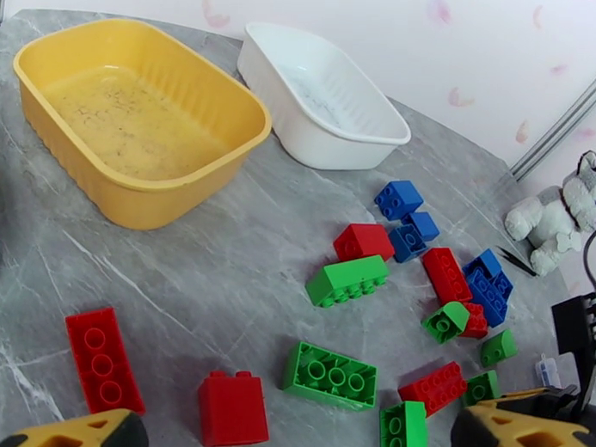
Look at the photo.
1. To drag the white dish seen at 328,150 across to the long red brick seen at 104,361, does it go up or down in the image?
Down.
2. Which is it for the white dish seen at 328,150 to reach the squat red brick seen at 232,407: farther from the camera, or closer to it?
Closer.
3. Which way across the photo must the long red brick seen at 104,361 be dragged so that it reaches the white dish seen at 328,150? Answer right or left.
Right.
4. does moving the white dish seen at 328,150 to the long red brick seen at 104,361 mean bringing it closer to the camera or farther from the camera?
Closer.
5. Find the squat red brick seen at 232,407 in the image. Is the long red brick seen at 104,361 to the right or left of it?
Left.
